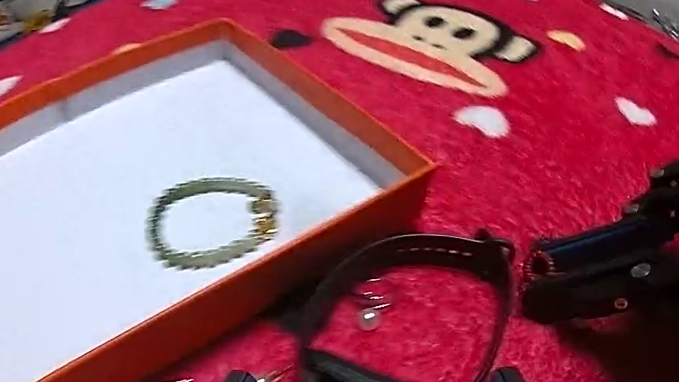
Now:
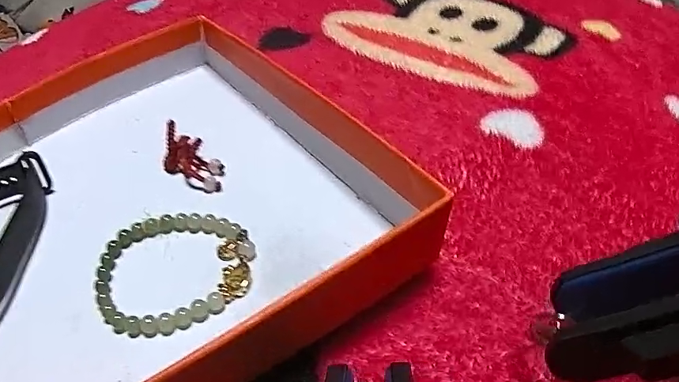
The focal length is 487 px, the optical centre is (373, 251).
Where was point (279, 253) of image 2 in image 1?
[301, 208]
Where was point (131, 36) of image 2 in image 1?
[160, 32]
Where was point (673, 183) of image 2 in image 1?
[616, 168]
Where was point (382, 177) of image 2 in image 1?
[379, 152]
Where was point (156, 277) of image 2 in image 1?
[198, 223]
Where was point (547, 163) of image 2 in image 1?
[509, 149]
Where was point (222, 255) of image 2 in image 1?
[254, 209]
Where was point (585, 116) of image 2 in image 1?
[545, 113]
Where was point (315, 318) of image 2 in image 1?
[332, 249]
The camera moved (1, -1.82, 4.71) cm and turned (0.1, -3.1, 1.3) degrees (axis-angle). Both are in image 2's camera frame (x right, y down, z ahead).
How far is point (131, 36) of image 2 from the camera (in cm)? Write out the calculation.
In image 1: (160, 32)
Lens distortion: too large to triangulate
Estimated depth ≈ 28.8 cm
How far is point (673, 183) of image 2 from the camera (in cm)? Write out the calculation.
In image 1: (616, 168)
Lens distortion: too large to triangulate
Estimated depth ≈ 19.5 cm
